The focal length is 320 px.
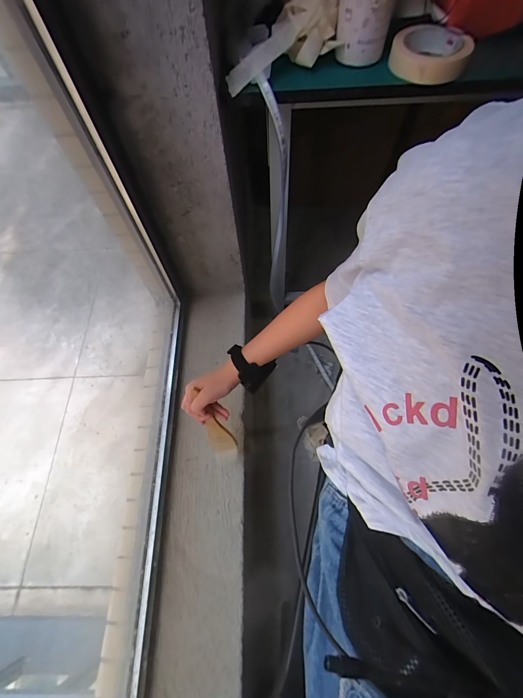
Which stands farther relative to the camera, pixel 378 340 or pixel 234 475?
pixel 234 475

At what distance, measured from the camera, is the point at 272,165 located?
56.7cm

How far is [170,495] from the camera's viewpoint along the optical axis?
619mm

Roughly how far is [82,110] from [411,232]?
0.447 meters

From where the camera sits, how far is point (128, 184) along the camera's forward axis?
1.771 ft

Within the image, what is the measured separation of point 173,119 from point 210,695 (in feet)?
2.860

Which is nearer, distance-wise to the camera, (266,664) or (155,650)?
(155,650)

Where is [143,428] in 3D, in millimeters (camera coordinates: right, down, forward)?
(-268, 180, 718)

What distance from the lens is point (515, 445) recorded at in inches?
7.36

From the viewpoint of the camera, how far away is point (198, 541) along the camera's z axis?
22.95 inches

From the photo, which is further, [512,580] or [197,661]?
[197,661]

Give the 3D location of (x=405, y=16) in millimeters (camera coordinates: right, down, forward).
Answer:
(207, -478, 455)

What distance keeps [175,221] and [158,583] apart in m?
0.663

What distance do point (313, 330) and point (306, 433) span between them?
544 millimetres

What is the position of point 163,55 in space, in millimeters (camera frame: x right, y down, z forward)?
(-122, -364, 393)

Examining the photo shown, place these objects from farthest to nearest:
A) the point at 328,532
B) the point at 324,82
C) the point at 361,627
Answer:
the point at 324,82
the point at 328,532
the point at 361,627

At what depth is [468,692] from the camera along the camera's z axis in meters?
0.239

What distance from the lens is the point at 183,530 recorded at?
591 millimetres

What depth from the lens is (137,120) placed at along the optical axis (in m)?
0.454

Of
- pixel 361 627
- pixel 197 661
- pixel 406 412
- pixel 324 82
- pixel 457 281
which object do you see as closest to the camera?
pixel 457 281

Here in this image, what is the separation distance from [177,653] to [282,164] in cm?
81.8

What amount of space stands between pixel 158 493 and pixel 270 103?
26.28 inches

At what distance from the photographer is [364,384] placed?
0.260 m
